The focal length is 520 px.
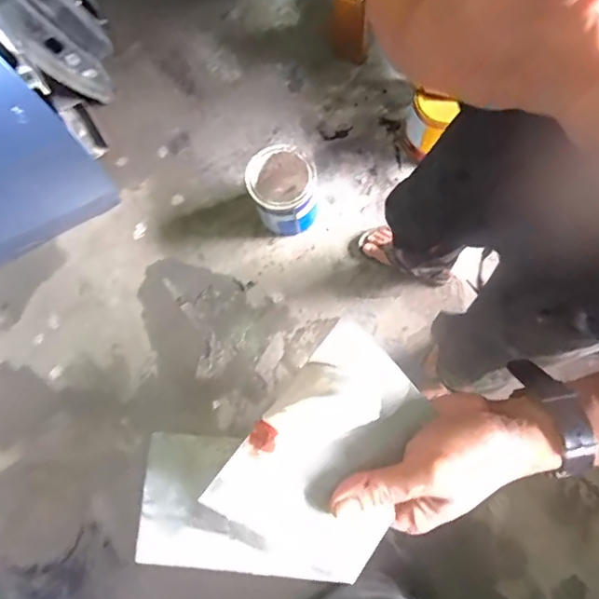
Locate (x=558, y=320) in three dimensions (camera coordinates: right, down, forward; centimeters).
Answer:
(30.0, 2.4, 60.1)

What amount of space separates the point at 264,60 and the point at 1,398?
1240 mm

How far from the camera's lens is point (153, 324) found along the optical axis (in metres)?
1.456

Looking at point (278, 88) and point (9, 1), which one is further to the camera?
point (278, 88)

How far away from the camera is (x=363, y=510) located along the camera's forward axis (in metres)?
0.312

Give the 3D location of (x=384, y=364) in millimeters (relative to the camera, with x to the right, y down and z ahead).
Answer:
(55, 42, 338)

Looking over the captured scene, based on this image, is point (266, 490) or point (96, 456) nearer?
point (266, 490)

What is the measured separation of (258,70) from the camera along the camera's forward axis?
158.3 centimetres

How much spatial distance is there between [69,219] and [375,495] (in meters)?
1.398

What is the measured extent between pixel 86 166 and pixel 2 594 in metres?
1.069

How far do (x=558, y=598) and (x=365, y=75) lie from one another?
4.902 ft

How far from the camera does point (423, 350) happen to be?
1345 millimetres

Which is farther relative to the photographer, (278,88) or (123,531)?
(278,88)

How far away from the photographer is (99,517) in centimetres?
137.2

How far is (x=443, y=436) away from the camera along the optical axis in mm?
314

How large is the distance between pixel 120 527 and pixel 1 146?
98.9 centimetres

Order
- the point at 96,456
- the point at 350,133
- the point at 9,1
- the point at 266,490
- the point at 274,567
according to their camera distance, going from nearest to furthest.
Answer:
the point at 266,490 < the point at 274,567 < the point at 9,1 < the point at 96,456 < the point at 350,133

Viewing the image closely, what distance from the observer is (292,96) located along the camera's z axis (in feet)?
5.130

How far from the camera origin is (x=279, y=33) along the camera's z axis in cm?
159.9

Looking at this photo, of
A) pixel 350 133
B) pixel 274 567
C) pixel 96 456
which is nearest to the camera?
pixel 274 567

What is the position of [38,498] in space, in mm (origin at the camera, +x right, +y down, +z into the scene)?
(-666, 508, 1356)

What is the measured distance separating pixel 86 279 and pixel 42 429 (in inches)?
16.67

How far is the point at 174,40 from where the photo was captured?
1.615m
